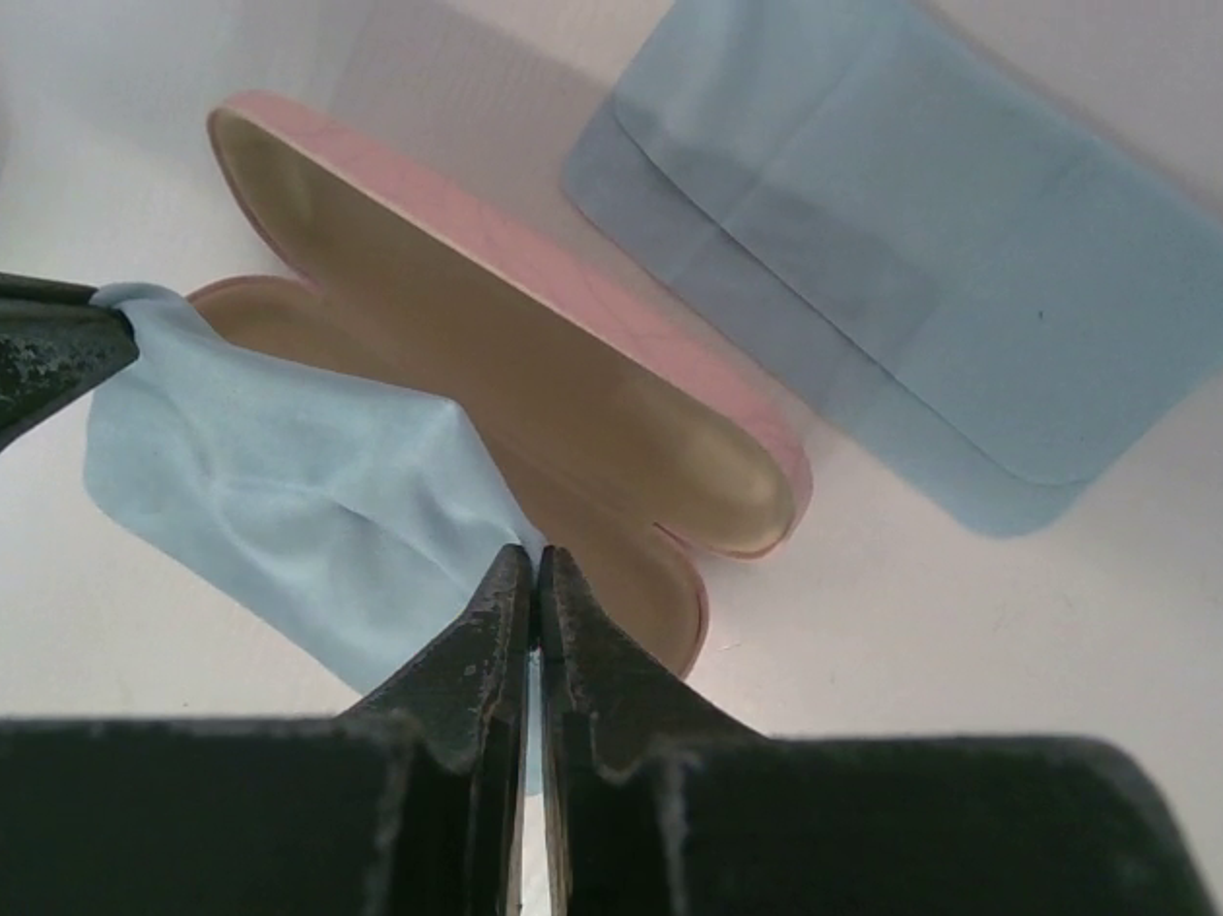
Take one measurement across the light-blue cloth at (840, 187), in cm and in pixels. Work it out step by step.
Actual size ≈ 13.7 cm
Opposite edges: (647, 46), (1156, 419)
Size in the image = sqrt((1156 - 647)^2 + (419 - 46)^2) = 631 px
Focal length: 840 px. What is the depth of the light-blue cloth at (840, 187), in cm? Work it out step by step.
Distance from the camera = focal length * actual size / size in the image = 840 * 13.7 / 631 = 18.2 cm
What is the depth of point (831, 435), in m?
0.192
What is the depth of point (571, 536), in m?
0.209
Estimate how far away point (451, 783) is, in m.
0.040
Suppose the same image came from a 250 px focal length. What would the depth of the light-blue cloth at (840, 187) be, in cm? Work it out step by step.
Distance from the camera = focal length * actual size / size in the image = 250 * 13.7 / 631 = 5.4 cm
